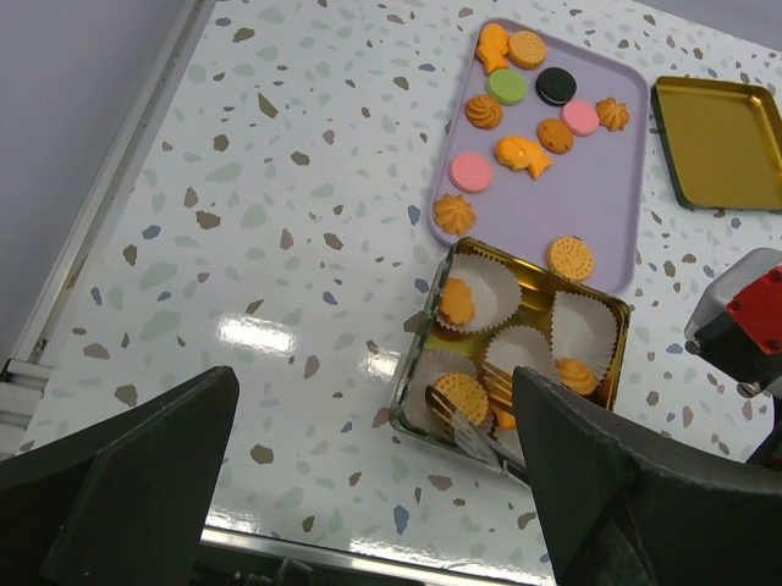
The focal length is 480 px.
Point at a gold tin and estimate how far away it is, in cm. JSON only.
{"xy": [721, 127], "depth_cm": 58.6}
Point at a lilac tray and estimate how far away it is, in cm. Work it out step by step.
Position in the image: (584, 198)
Opposite edges: (452, 124), (641, 183)
Size in the image = sqrt((641 - 452)^2 + (183 - 124)^2) = 198 px
Real size: about 22.2 cm
Distance = focal length * real size / size in the image = 480 * 22.2 / 198 = 53.8 cm
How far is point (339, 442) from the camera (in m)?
0.39
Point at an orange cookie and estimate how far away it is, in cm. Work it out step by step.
Position in the image: (568, 256)
Opposite edges: (549, 247), (593, 269)
Size in the image = sqrt((593 - 549)^2 + (269 - 247)^2) = 49 px
Real size: about 4.9 cm
Distance = focal length * real size / size in the image = 480 * 4.9 / 49 = 48.0 cm
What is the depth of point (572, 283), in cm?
42.5
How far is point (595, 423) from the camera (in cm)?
9.5
